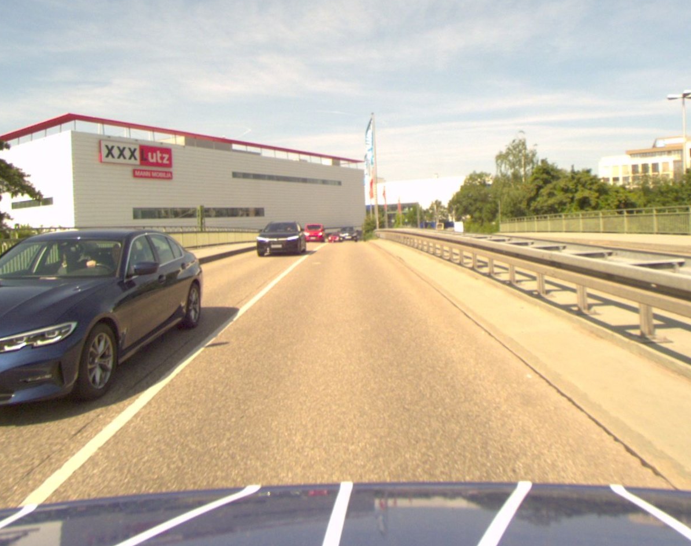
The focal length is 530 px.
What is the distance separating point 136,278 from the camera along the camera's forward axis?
240 inches

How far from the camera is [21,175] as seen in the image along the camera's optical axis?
17649 millimetres

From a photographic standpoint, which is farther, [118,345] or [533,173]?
[533,173]

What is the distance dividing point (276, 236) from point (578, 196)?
22969mm

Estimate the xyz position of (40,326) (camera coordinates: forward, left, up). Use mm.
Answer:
(4321, 2458, -415)

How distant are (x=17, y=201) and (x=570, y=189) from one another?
32873 mm

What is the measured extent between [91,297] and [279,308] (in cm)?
473

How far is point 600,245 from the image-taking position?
21.7 meters

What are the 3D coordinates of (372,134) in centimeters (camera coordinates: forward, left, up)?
(4670, -243, 1263)

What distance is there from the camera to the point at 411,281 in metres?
12.7

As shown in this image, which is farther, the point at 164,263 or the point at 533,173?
the point at 533,173

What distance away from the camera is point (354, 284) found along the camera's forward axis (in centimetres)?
1288

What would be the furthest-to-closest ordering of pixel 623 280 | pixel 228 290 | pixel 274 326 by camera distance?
pixel 228 290
pixel 274 326
pixel 623 280

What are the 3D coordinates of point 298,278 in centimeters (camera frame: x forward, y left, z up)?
(1425, 126, -12)

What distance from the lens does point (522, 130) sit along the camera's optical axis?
43.4m

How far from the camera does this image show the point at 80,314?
183 inches

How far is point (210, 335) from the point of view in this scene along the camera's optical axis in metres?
7.64

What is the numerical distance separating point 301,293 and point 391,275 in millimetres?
3314

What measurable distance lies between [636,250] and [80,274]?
1790 centimetres

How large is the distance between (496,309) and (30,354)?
603 centimetres

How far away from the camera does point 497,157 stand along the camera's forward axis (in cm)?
4417

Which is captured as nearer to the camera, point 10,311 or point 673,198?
point 10,311

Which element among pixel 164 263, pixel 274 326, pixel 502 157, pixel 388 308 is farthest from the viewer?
pixel 502 157
